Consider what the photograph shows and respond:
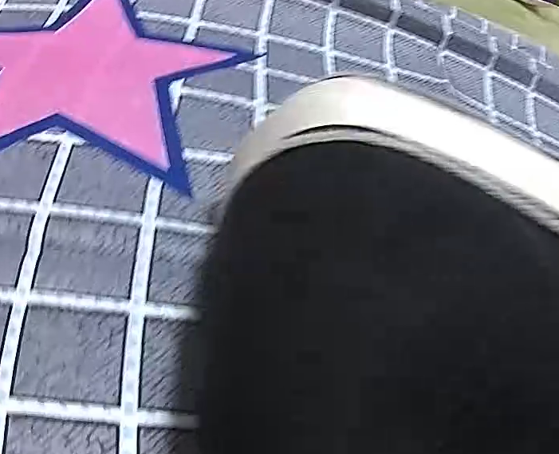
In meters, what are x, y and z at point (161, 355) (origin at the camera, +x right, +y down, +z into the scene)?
(-0.039, 0.040, 0.154)

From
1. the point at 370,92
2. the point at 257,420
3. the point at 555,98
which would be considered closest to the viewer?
the point at 257,420

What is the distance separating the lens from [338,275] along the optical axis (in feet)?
0.398

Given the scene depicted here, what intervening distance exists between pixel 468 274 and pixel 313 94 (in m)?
0.078

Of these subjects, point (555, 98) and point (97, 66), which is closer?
point (97, 66)

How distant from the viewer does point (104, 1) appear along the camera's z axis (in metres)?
0.276

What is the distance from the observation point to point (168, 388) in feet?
0.486

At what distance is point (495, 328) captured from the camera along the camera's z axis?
12.9 cm

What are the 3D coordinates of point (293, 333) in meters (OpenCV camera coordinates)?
(0.003, 0.024, 0.111)

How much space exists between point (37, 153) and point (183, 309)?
9.9 centimetres

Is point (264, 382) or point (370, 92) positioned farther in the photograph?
point (370, 92)

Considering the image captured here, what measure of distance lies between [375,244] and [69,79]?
7.24 inches

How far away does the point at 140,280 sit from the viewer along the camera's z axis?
0.560 ft

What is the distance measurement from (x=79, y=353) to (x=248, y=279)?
67 millimetres

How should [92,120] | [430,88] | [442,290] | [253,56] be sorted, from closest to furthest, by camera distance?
1. [442,290]
2. [92,120]
3. [253,56]
4. [430,88]

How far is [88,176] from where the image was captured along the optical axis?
0.194 meters

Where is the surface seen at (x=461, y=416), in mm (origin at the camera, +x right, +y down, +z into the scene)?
(47, 48, 114)

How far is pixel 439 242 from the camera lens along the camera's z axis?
13.5cm

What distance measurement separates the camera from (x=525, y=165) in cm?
16.3

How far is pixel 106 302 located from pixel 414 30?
285 millimetres

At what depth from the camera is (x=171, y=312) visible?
166mm

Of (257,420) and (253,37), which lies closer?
(257,420)

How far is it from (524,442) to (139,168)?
17.7 cm
